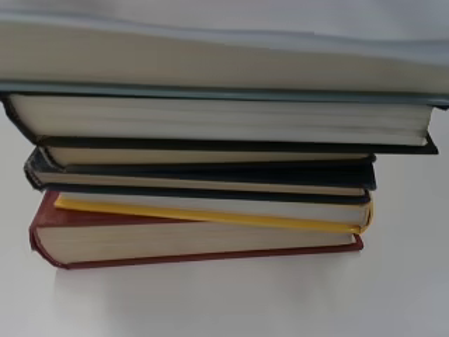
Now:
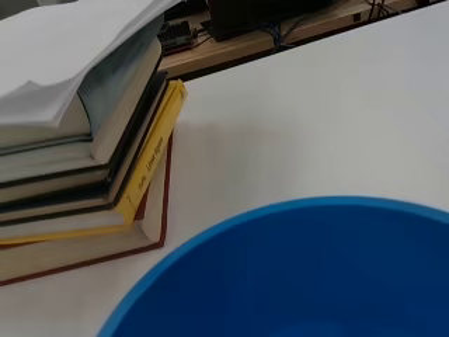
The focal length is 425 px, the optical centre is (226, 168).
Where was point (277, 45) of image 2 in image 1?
out of view
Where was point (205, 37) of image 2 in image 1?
out of view
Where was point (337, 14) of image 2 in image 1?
out of view
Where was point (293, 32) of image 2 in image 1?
out of view
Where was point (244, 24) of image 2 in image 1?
out of view
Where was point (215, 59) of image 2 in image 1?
out of view
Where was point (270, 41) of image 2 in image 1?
out of view
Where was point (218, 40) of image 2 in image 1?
out of view
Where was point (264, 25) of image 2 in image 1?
out of view
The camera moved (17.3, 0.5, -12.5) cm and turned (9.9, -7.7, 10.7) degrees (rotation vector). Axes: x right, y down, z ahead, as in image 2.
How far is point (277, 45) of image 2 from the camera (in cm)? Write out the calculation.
Match in image 1: out of view, so can't triangulate
Estimated depth ~ 112.4 cm
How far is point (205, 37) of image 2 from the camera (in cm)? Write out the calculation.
Match in image 1: out of view, so can't triangulate
Estimated depth ~ 125.5 cm
